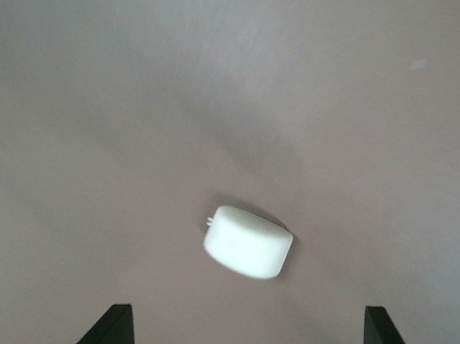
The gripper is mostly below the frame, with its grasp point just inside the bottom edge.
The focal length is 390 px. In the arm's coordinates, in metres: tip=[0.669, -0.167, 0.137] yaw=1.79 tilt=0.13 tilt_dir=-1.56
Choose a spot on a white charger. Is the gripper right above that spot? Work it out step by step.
White charger: at (248, 242)
Going straight down, the gripper lands at: (279, 258)
Offset right in the picture ~ -0.022 m
Offset up in the picture ~ 0.012 m
Picture right, in the arm's axes = (cos(yaw), sin(yaw)) = (cos(1.79), sin(1.79)) = (-0.217, 0.976)
Picture up, in the arm's axes = (-sin(yaw), cos(yaw)) = (-0.976, -0.217)
Move = offset right * picture right + offset up * picture up = -0.022 * (-0.217, 0.976) + 0.012 * (-0.976, -0.217) = (-0.007, -0.024) m
Target = tip + move = (0.669, -0.167) + (-0.007, -0.024) = (0.662, -0.191) m
Length of the move = sqrt((-0.007)**2 + (-0.024)**2) = 0.025 m
Lined up (within 0.02 m)? 0.025 >= 0.02, so no
